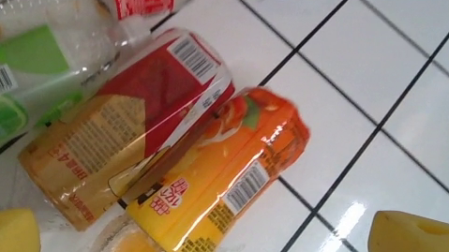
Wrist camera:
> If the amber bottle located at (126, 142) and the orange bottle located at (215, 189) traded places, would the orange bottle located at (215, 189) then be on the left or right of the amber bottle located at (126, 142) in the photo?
Left.
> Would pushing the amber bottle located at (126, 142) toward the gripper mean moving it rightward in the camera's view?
Yes.
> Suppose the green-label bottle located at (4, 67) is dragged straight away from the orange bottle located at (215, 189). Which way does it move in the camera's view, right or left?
Left.
